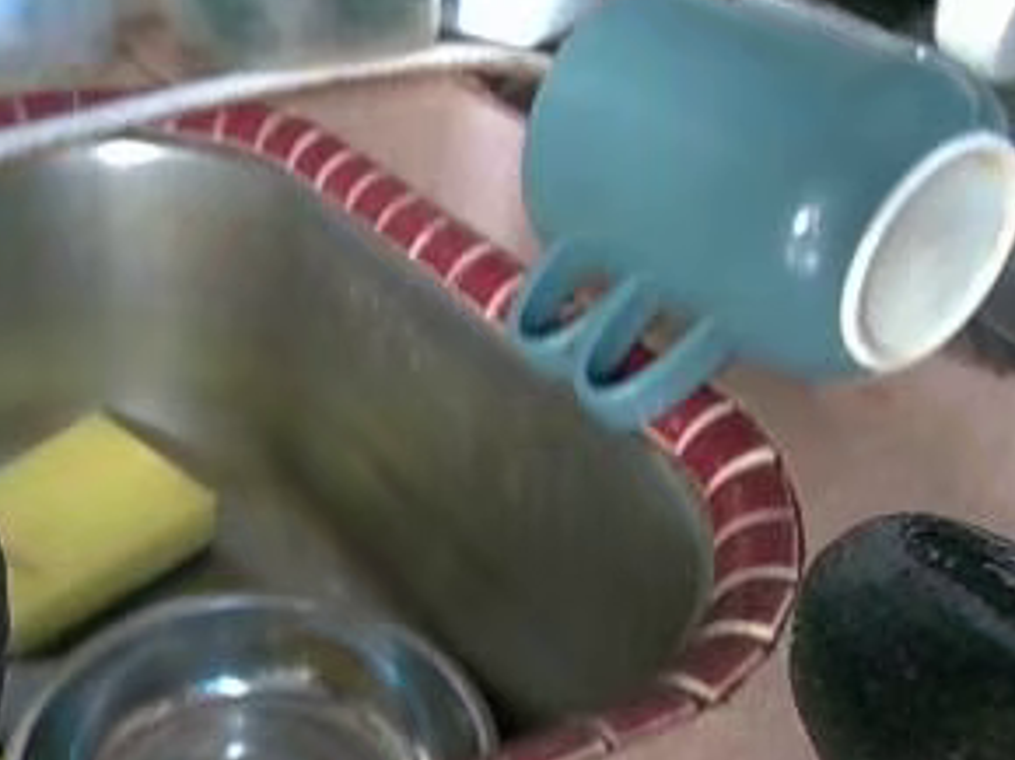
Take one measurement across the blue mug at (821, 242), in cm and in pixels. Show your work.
Physical span: about 11.2 cm
Opposite edges: (523, 169), (992, 284)
Span in the image = sqrt((992 - 523)^2 + (284 - 169)^2) = 483 px
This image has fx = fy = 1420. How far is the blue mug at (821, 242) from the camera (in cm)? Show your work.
Distance = focal length * physical span / span in the image = 1420 * 11.2 / 483 = 32.9 cm
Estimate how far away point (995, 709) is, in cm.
8.0
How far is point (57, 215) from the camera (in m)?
0.49
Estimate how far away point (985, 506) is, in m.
0.30
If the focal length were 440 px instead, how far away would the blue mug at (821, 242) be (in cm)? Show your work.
Distance = focal length * physical span / span in the image = 440 * 11.2 / 483 = 10.2 cm
